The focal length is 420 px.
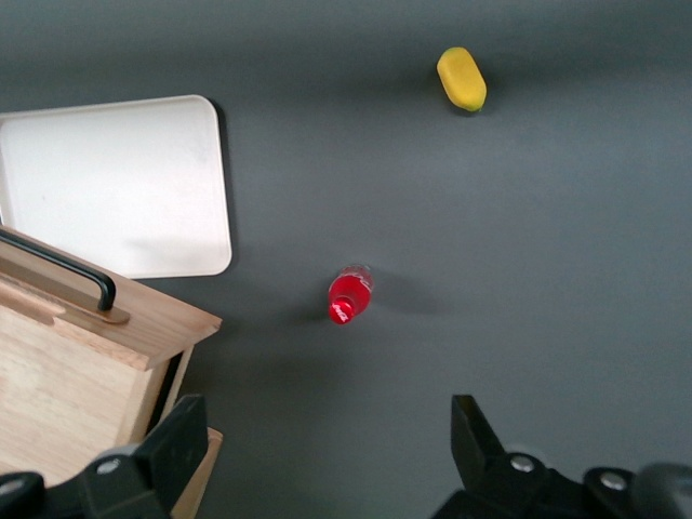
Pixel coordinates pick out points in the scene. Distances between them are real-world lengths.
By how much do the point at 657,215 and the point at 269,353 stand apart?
0.607m

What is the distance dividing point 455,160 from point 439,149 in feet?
0.092

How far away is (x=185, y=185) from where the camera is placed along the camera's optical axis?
639 millimetres

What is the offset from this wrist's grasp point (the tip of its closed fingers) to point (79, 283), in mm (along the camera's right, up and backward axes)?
(-255, 30, -248)

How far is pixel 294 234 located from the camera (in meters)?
0.635

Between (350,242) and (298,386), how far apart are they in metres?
0.249

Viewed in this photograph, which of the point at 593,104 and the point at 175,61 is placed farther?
the point at 175,61

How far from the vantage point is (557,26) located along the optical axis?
55.8cm

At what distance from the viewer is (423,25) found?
0.574m

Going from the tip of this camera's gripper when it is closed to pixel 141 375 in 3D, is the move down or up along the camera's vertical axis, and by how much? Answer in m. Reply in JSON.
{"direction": "down", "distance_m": 0.059}

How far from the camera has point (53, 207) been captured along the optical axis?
66.4cm

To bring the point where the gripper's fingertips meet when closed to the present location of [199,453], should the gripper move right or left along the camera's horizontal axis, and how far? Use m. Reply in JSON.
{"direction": "left", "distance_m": 0.040}

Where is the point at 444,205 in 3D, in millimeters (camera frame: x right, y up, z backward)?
(137, 79, -607)

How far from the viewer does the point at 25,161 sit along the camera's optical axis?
25.92 inches

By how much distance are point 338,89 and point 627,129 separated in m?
0.404

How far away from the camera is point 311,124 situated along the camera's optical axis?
0.608 metres

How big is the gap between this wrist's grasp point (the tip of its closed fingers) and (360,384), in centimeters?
52.7

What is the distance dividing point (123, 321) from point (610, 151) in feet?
2.094

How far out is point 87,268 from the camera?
15.18 inches

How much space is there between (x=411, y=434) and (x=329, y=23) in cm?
63.3

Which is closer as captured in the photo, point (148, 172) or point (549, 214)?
point (549, 214)

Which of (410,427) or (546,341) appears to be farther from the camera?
(410,427)

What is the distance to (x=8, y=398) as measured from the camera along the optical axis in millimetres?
422

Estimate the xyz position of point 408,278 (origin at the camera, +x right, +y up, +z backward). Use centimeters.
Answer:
(8.6, -2.8, -62.8)

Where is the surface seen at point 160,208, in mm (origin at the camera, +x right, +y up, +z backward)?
(-297, 81, -648)
